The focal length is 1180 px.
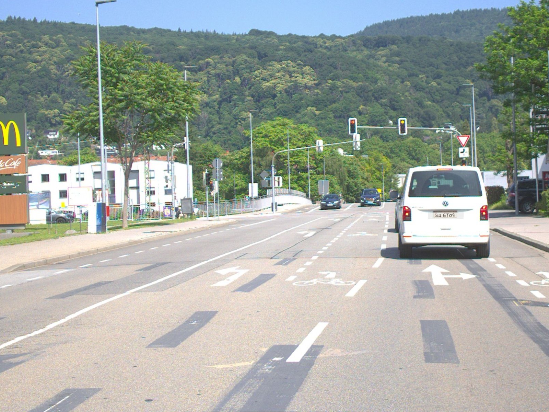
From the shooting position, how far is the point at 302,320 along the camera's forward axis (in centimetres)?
1322

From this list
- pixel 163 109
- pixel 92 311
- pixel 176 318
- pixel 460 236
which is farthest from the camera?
pixel 163 109

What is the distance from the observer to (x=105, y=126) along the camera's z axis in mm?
54808

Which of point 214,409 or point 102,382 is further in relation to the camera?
point 102,382

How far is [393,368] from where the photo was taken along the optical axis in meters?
9.75

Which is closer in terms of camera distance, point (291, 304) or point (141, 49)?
point (291, 304)

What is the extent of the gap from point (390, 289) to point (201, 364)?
7295 mm

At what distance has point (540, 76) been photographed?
172 ft

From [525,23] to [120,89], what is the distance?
1914 centimetres

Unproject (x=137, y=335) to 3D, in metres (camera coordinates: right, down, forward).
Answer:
(-1.43, 1.34, 12.30)

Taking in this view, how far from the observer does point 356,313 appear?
1388 centimetres

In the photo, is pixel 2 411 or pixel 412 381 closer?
pixel 2 411

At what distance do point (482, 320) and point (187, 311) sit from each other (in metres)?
3.63

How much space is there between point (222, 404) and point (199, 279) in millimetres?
11091

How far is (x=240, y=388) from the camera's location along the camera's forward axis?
9015mm

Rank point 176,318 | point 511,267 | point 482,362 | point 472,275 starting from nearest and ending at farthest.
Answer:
point 482,362 < point 176,318 < point 472,275 < point 511,267

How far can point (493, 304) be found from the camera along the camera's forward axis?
14.9m

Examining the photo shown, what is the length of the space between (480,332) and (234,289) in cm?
570

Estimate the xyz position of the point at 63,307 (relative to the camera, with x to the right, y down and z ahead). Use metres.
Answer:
(-2.84, 1.35, 15.84)

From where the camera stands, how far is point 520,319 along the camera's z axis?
13.3 meters

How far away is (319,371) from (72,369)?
2093 millimetres

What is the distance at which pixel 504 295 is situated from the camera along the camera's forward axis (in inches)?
629

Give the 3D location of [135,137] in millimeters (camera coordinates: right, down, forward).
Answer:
(-6571, -3205, 55420)
